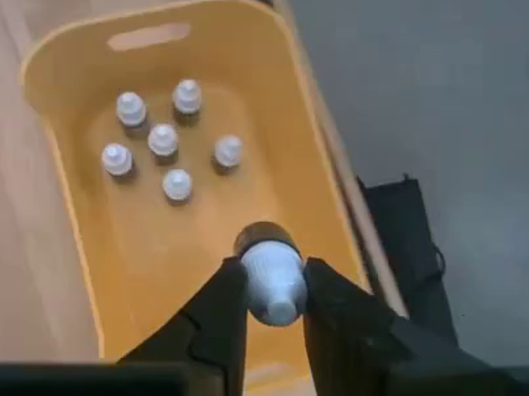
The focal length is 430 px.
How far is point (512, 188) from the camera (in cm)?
123.3
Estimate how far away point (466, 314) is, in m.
1.169
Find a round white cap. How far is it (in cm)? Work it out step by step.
Position in the image: (130, 102)
Endpoints: (131, 92), (131, 126)
Apparent size = 126 − 92 = 34 px
Actual size ≈ 2.0 cm
Depth = focal length × actual size ÷ apparent size = 430 × 2.0 ÷ 34 = 25.3 cm
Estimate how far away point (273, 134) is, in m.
0.281
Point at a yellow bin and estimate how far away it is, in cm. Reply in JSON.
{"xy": [154, 244], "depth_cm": 28.5}
